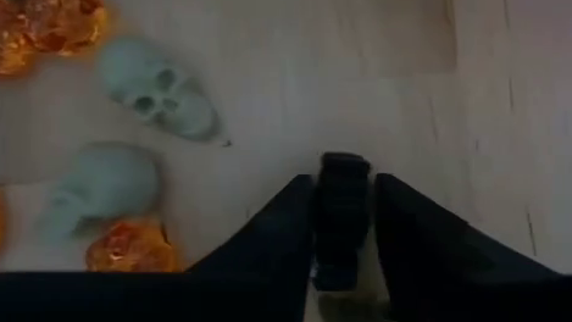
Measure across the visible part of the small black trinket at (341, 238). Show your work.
Actual span ~ 3.6 cm
Edges: (340, 291), (343, 153)
Apparent span = sqrt((343 - 340)**2 + (291 - 153)**2) = 138 px
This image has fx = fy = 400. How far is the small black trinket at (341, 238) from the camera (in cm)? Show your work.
Depth = focal length * actual span / apparent span = 400 * 3.6 / 138 = 10.4 cm
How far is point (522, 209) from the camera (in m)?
0.110
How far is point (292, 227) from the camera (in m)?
0.074
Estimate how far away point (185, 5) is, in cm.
11.9
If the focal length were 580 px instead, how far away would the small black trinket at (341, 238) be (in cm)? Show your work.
Depth = focal length * actual span / apparent span = 580 * 3.6 / 138 = 15.1 cm
